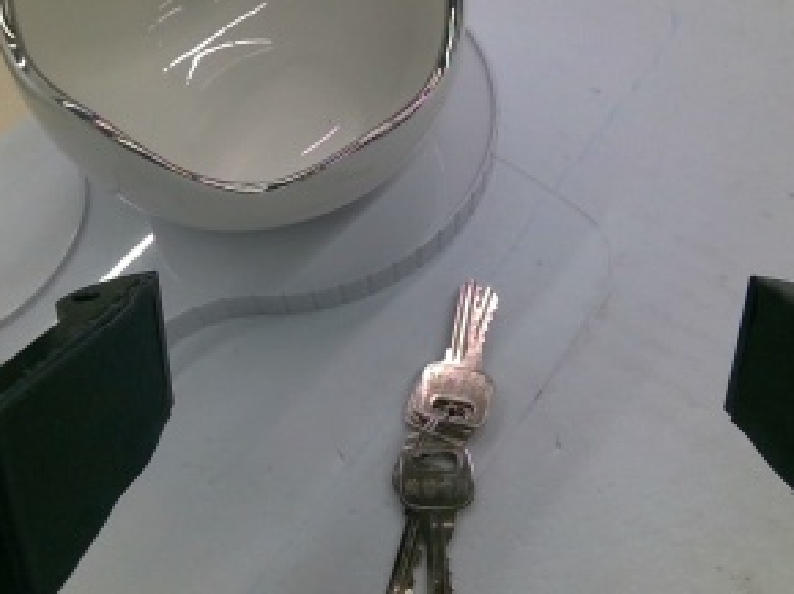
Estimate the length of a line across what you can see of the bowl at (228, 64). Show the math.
True size ≈ 11.3 cm
Edge pixels: (20, 83), (450, 83)
Size in pixels = 450 - 20 = 430 px
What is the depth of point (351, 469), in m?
0.193
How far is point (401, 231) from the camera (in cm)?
21.4
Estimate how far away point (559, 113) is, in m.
0.250
